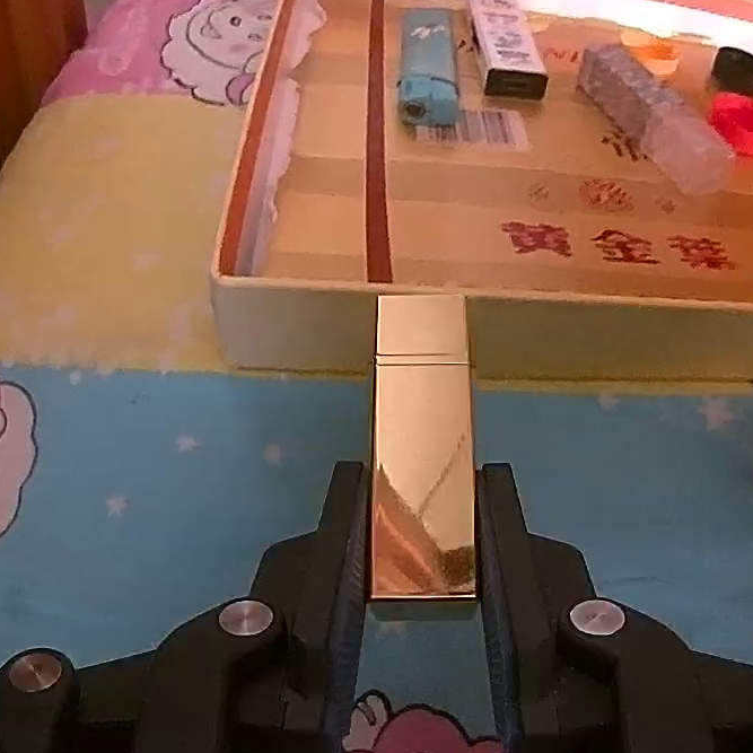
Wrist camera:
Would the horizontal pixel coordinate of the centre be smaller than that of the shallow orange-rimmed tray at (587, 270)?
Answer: yes
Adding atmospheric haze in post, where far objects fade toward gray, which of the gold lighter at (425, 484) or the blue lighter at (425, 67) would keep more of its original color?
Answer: the gold lighter
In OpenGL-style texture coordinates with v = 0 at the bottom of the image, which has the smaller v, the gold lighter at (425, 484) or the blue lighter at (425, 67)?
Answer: the gold lighter
